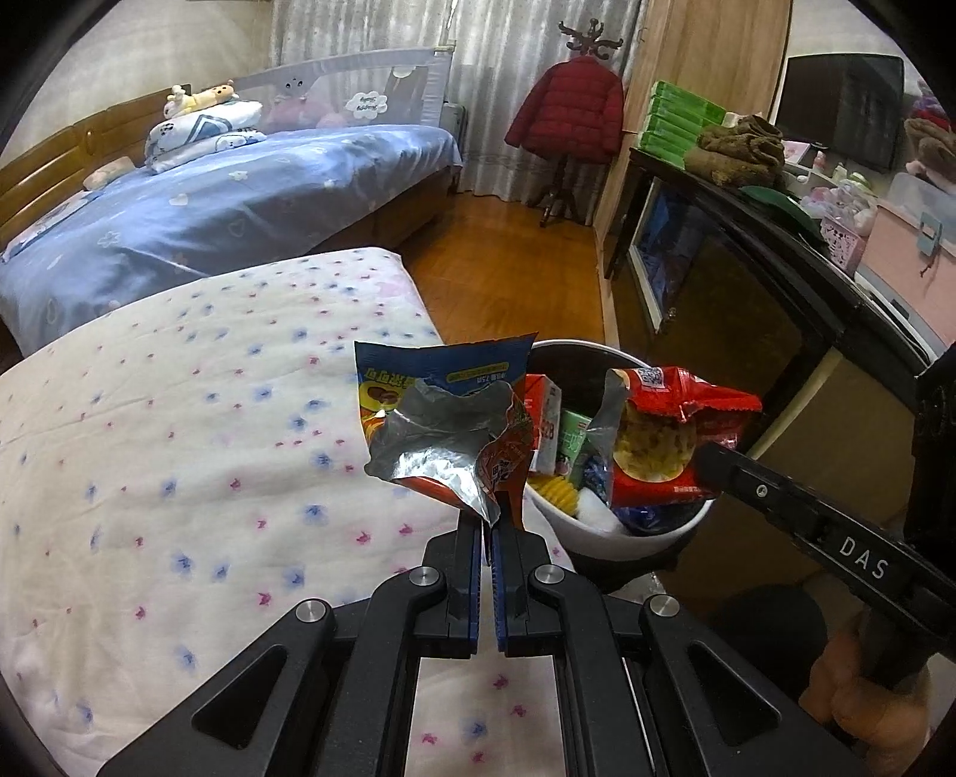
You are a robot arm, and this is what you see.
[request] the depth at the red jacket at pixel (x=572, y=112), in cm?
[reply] 148.9
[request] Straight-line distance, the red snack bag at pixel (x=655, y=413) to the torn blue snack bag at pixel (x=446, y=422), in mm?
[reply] 94
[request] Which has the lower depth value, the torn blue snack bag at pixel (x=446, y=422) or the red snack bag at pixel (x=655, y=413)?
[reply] torn blue snack bag
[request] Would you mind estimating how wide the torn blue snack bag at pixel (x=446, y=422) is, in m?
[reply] 0.055
